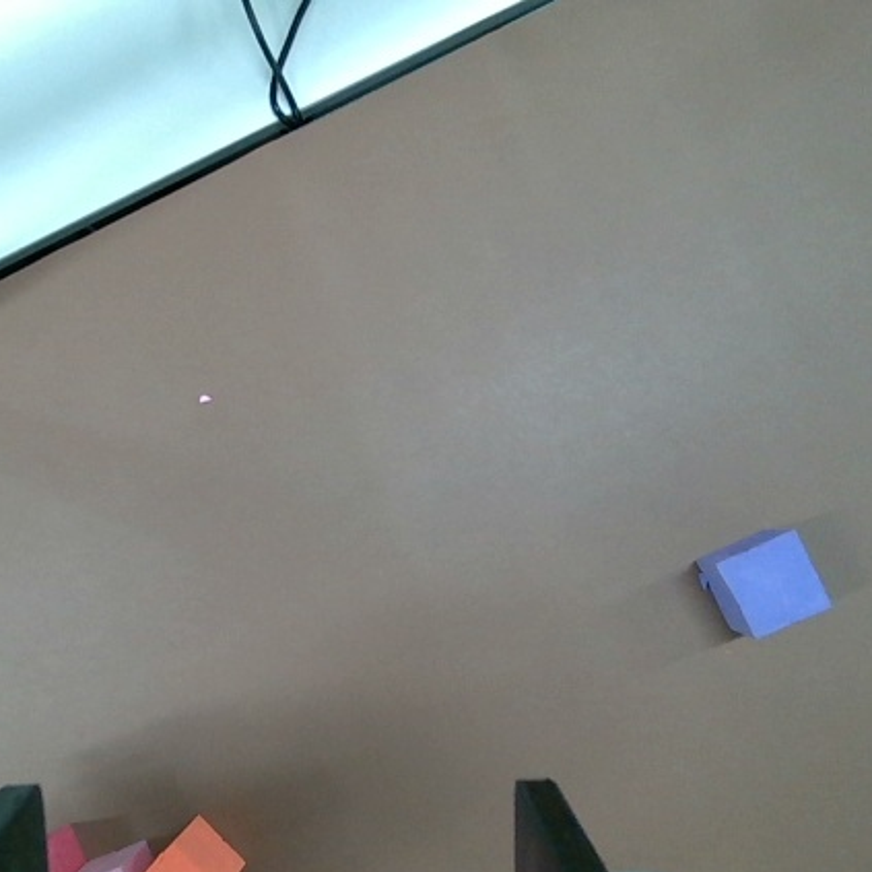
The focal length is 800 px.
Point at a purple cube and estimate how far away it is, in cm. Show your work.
Position in the image: (763, 578)
Opposite edges: (743, 541), (781, 628)
Size in pixels = sqrt((781 - 743)**2 + (628 - 541)**2) = 95 px
Real size ~ 6.7 cm
Depth = focal length * real size / size in pixels = 800 * 6.7 / 95 = 56.4 cm
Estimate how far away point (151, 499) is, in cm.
71.3
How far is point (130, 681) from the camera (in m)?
0.716
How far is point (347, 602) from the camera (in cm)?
68.3
